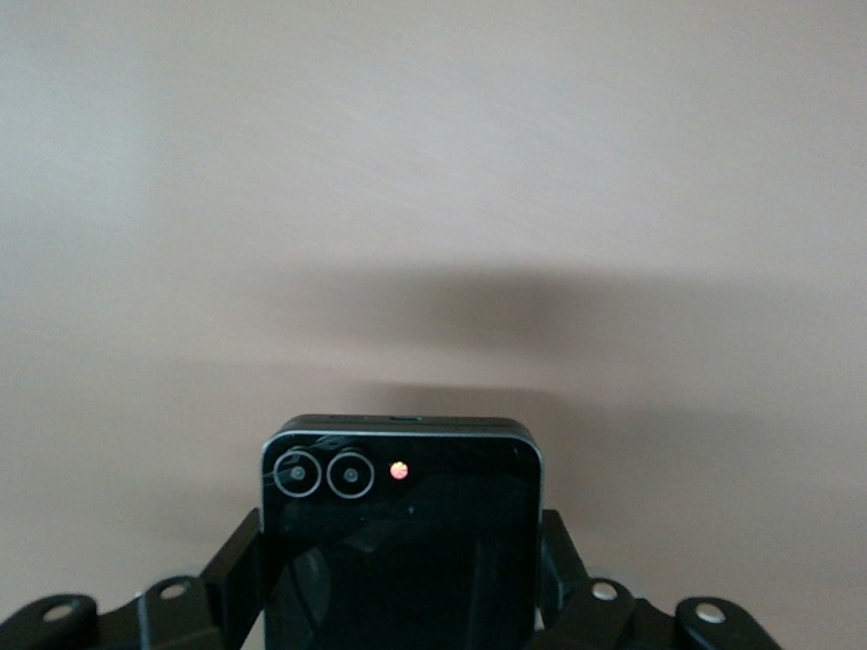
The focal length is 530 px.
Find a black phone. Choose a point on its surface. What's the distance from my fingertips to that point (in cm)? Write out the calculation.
Where the fingertips would meet: pixel (404, 529), depth ~ 16.4 cm
Black phone: pixel (401, 520), depth ~ 13.2 cm
Forward = object depth - fingertip depth = 13.2 - 16.4 = -3.2 cm
Right of the fingertips ~ 0.1 cm
Down from the fingertips ~ -1.5 cm
Total distance = sqrt(forward**2 + right**2 + down**2) = sqrt((-3.2)**2 + 0.1**2 + (-1.5)**2) = 3.5 cm
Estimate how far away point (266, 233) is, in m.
0.213
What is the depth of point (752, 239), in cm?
19.2
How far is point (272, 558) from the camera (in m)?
0.132
